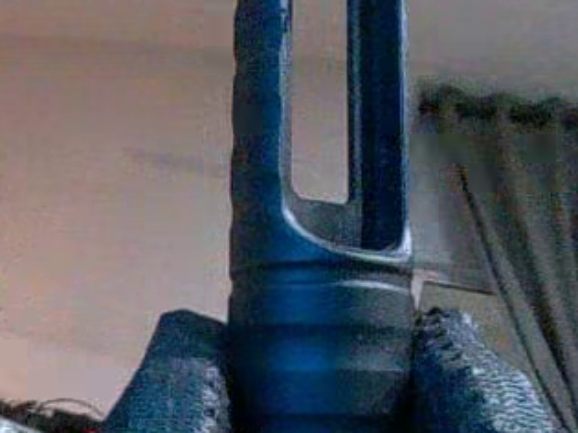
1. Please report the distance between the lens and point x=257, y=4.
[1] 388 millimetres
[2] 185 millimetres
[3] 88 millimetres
3
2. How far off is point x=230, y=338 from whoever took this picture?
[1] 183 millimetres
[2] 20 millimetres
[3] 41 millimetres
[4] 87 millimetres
4
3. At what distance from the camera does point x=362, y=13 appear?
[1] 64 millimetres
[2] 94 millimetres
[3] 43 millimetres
2
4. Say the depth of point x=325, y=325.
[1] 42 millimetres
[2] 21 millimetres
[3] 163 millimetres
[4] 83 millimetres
4
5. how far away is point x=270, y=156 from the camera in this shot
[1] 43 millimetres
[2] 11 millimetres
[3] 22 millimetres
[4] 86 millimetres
4
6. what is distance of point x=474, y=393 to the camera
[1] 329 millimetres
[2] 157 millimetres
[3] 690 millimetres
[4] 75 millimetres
4
